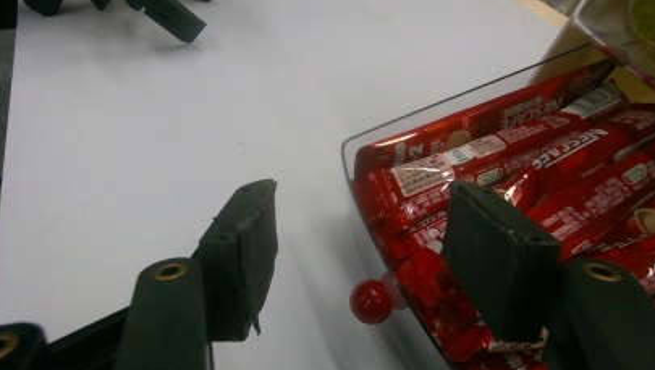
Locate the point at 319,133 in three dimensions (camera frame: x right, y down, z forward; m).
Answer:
(-0.005, -0.036, 0.242)

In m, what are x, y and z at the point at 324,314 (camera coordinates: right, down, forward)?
(-0.001, 0.062, 0.168)

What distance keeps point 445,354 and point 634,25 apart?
145mm

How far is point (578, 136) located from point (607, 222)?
0.043 m

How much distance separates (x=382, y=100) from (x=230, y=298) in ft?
0.742

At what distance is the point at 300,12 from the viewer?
1.130 ft

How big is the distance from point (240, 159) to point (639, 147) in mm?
203

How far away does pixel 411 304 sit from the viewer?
0.129 m

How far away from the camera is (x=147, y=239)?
0.184 meters

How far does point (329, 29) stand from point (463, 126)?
0.214m

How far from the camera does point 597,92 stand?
17.5 cm

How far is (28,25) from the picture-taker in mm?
290

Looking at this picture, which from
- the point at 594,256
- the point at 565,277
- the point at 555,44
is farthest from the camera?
the point at 555,44

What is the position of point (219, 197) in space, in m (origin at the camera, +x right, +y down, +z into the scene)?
(-0.062, 0.007, 0.203)

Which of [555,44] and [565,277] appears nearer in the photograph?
[565,277]

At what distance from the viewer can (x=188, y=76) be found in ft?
0.880

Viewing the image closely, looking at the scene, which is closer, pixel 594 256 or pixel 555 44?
pixel 594 256

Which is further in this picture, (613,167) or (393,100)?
(393,100)

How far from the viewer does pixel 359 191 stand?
0.154m

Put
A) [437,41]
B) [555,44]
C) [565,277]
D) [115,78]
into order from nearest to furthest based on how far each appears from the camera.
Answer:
1. [565,277]
2. [555,44]
3. [115,78]
4. [437,41]

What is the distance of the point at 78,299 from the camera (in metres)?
0.163

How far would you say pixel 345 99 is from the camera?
26.7 centimetres

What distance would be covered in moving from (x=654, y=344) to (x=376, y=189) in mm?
106
